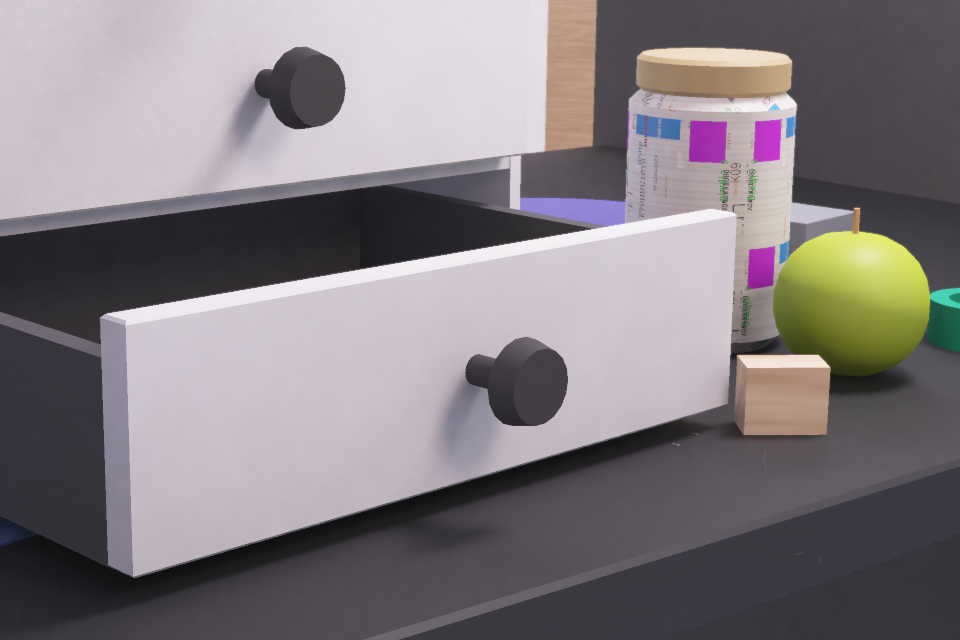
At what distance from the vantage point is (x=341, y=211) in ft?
2.586

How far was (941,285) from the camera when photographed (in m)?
0.930

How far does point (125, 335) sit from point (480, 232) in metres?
0.276

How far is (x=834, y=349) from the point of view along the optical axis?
2.397 feet

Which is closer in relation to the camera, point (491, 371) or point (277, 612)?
point (277, 612)

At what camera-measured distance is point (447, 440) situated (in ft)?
1.898

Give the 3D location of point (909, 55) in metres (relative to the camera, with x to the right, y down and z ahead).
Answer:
(0.275, -0.169, 1.188)

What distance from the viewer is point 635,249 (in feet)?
2.056

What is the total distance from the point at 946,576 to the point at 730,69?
58.0cm

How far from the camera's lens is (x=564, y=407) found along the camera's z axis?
2.018 feet

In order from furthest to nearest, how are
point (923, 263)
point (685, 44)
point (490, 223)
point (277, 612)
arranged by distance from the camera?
point (685, 44)
point (923, 263)
point (490, 223)
point (277, 612)

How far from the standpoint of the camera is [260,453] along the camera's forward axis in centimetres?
52.6

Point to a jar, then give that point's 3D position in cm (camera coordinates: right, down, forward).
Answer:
[719, 160], at (9.8, -6.5, 75.8)

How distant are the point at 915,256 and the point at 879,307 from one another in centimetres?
29.3

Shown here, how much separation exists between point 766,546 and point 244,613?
174 mm

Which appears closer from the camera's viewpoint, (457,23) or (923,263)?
(457,23)

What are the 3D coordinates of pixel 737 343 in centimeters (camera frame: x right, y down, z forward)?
(10.8, 1.0, 77.7)

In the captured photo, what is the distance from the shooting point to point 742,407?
67.3 cm
